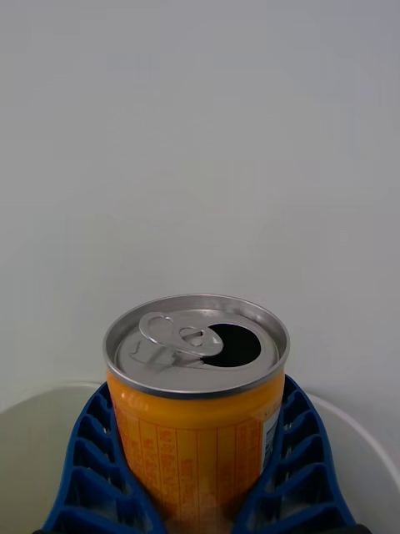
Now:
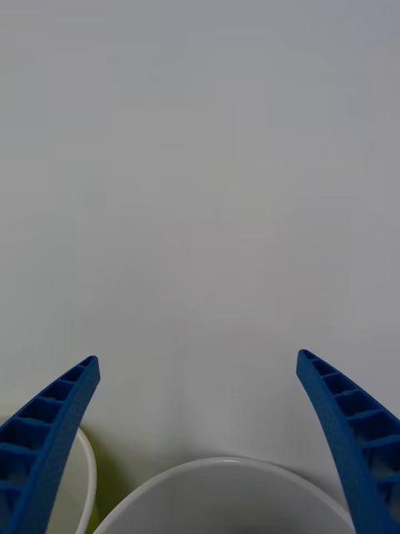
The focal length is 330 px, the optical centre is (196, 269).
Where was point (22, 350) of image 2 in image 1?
[59, 332]
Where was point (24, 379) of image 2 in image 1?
[63, 356]
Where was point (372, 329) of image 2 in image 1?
[333, 259]
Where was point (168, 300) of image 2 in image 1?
[175, 265]
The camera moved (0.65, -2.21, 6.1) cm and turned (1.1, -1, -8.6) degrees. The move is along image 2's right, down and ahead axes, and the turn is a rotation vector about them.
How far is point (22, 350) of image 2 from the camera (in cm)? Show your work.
In image 1: (59, 332)
Lens distortion: small
Without the rotation = (59, 332) rotated by (-1.1, 1, 8.6) degrees = (57, 317)
Shift in x = 57 - 22 = 35 px
Pixels from centre = 57 - 196 = -139 px
Depth = (focal length · move right - pixels from centre · move ahead) / shift = (330 · 0.65 - (-139) · 6.1) / 35 = (214.5 - (-847.9)) / 35 = 1062.4 / 35 = 30.4 cm
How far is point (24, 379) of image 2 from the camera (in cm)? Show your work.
In image 1: (63, 356)
Lens distortion: small
Without the rotation = (63, 356) rotated by (-1.1, 1, 8.6) degrees = (57, 342)
Shift in y = 342 - 379 = -37 px
Pixels from centre = 342 - 269 = 73 px
Depth = (focal length · move down - pixels from centre · move ahead) / shift = (330 · (-2.21) - 73 · 6.1) / (-37) = (-729.3 - 445.3) / (-37) = -1174.6 / (-37) = 31.7 cm
